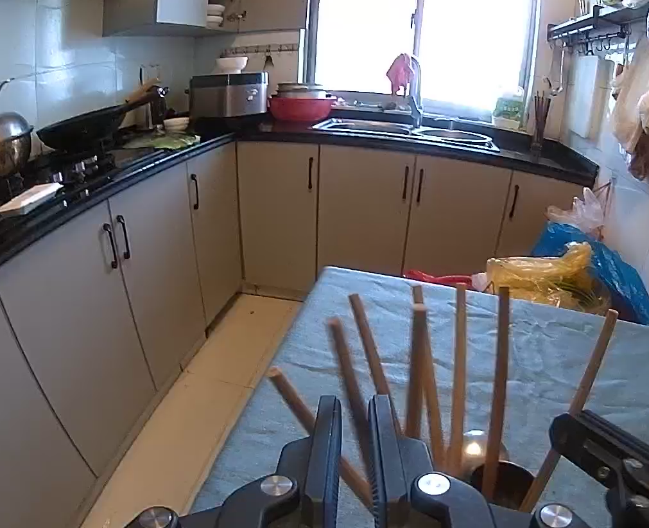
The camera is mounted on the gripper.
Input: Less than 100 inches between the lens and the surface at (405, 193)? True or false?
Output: true
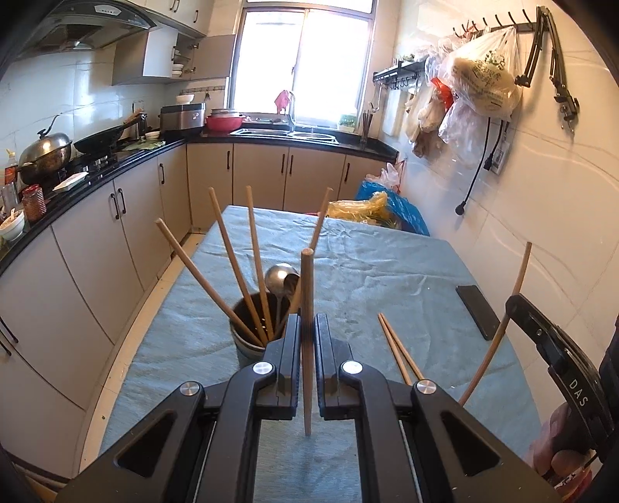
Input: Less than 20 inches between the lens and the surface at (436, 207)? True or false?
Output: false
